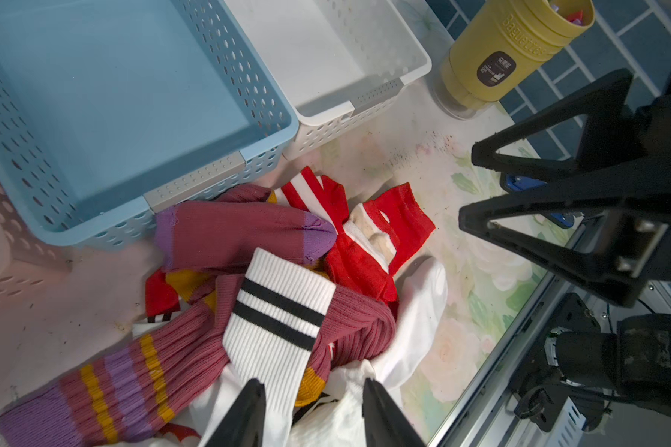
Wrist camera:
> Compared to the blue basket at pixel (128,110), does the white ribbed black-striped sock lie to the left or the right in this wrist-camera image? Return JSON.
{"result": "right"}
> If someone slid the blue basket at pixel (128,110) over to the white ribbed black-striped sock, would it travel up or down in the frame? Return JSON.
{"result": "down"}
> fingertips past the white ribbed black-striped sock after moving the gripper 0.05 metres forward? Return JSON.
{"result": false}
